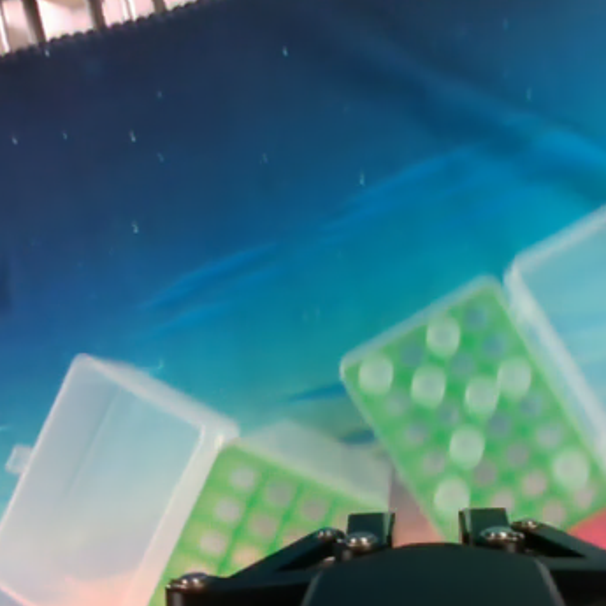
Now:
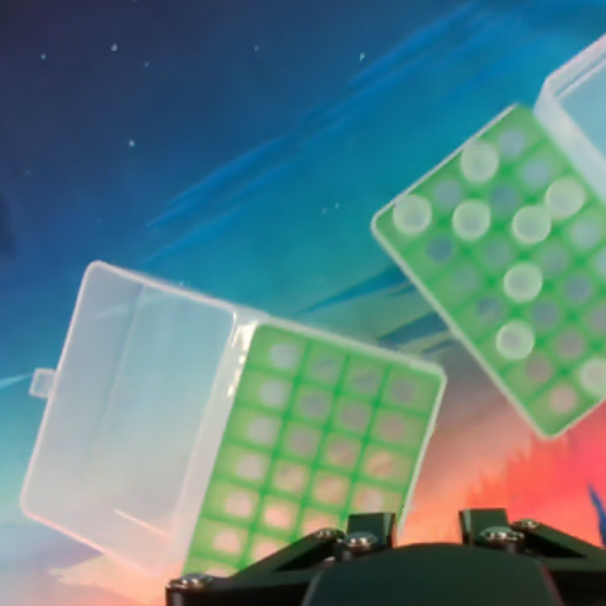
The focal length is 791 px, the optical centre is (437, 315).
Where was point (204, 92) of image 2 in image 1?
[209, 189]
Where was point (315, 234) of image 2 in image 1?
[293, 334]
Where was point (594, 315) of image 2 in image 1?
[527, 480]
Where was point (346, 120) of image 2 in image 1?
[337, 233]
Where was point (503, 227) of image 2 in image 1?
[456, 393]
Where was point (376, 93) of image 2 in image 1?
[368, 213]
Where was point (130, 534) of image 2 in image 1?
[81, 591]
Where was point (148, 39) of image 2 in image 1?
[164, 133]
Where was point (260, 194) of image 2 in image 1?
[248, 290]
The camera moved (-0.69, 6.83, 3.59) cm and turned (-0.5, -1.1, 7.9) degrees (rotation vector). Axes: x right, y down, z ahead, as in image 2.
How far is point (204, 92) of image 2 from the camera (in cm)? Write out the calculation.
In image 1: (209, 189)
Lens distortion: small
Without the rotation = (209, 189) rotated by (0.5, 1.1, -7.9) degrees = (210, 214)
Disparity in y = 214 - 92 = 122 px
Pixels from centre = 214 - 315 = -101 px
Depth = (focal length * move down - pixels from centre * move ahead) / disparity = (791 * 6.83 - (-101) * 3.59) / 122 = (5402.53 - (-362.59)) / 122 = 5765.12 / 122 = 47.3 cm
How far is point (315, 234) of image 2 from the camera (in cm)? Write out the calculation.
In image 1: (293, 334)
Lens distortion: small
Without the rotation = (293, 334) rotated by (0.5, 1.1, -7.9) degrees = (312, 346)
Disparity in y = 346 - 234 = 112 px
Pixels from centre = 346 - 315 = 31 px
Depth = (focal length * move down - pixels from centre * move ahead) / disparity = (791 * 6.83 - 31 * 3.59) / 112 = (5402.53 - 111.29) / 112 = 5291.24 / 112 = 47.2 cm
